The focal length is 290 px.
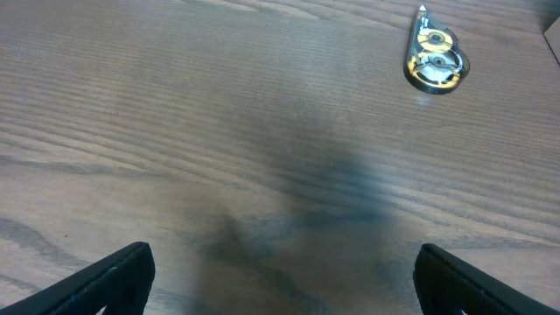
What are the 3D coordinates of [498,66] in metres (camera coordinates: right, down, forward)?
(0.184, -0.078, 0.240)

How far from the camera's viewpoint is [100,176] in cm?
19.4

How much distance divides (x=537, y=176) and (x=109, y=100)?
1.047 ft

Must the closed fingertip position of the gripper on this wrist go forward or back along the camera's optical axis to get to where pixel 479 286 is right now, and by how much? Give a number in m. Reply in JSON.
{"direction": "back", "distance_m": 0.029}

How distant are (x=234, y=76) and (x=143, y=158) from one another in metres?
0.10

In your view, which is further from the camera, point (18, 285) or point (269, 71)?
point (269, 71)

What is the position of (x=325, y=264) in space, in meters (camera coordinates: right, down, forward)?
(0.026, 0.063, 0.167)

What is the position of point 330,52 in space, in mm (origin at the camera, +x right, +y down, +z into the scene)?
(42, -91, 247)

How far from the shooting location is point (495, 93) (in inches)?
8.91

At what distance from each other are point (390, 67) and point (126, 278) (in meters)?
0.24

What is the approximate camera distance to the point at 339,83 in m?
0.23

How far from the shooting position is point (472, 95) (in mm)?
225

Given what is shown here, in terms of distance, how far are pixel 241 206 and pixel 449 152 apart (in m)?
0.15

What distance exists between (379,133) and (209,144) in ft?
0.41

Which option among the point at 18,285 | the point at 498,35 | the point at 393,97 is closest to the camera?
the point at 18,285

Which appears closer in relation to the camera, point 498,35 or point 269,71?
point 269,71

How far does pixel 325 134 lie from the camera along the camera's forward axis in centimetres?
20.9

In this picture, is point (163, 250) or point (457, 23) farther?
point (457, 23)

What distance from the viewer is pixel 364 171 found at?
195mm

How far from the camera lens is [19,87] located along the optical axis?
0.754 ft

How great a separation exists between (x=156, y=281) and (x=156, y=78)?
15.8 centimetres

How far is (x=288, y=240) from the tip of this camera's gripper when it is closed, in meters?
0.08

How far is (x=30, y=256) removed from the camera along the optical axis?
170 millimetres

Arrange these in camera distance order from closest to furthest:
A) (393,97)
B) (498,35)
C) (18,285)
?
1. (18,285)
2. (393,97)
3. (498,35)

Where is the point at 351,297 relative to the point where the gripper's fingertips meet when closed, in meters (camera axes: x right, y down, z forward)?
(0.040, 0.045, 0.064)

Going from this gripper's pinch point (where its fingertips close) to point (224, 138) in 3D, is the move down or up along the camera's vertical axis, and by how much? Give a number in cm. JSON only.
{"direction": "up", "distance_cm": 4.8}

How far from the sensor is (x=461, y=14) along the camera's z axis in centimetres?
27.1
